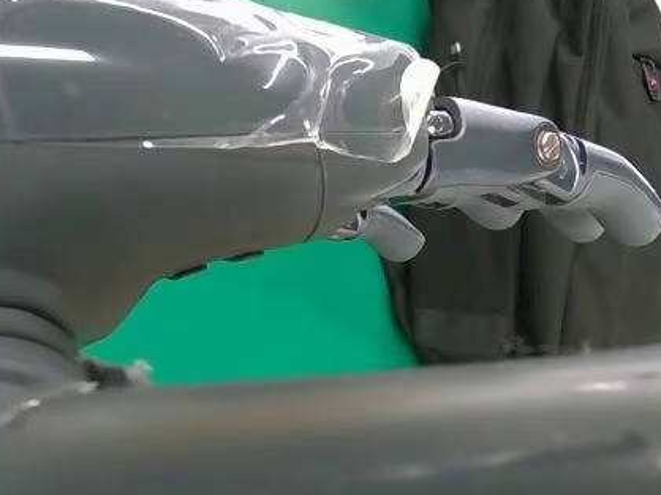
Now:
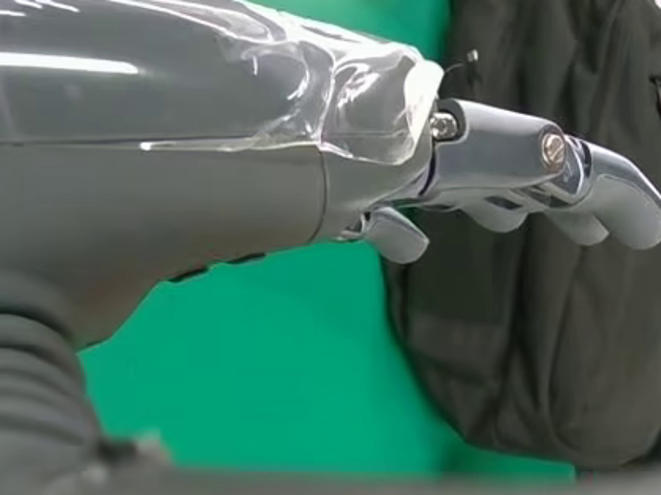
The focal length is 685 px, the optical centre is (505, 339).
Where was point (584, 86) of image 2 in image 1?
[569, 69]
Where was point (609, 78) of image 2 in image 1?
[593, 59]
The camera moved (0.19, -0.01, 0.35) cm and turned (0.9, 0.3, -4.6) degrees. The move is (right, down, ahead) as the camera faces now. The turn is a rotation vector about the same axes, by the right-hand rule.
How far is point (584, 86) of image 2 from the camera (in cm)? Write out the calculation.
Match in image 1: (569, 69)
Lens distortion: small
With the camera's turn undone = (569, 69) rotated by (-0.9, -0.3, 4.6) degrees = (586, 87)
Shift in x = 586 - 584 = 2 px, too small to triangulate
Estimated depth ≈ 46.1 cm
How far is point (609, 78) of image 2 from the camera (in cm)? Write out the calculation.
Match in image 1: (593, 59)
Lens distortion: small
With the camera's turn undone = (593, 59) rotated by (-0.9, -0.3, 4.6) degrees = (610, 79)
Shift in x = 610 - 609 = 1 px, too small to triangulate
Estimated depth ≈ 46.4 cm
